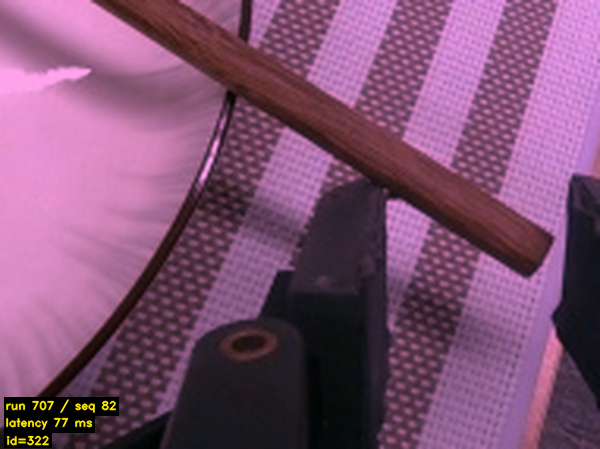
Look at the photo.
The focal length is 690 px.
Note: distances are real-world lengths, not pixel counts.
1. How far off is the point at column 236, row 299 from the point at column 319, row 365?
5.7 centimetres
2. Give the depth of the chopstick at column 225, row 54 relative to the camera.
8.7 centimetres
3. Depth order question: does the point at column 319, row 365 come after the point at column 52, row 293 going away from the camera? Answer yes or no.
no
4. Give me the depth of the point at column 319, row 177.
13.5 centimetres
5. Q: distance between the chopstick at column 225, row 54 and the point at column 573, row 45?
9.3 centimetres
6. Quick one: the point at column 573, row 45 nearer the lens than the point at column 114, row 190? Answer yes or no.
no
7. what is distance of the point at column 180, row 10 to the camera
8.9 centimetres
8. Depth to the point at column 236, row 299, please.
12.9 centimetres
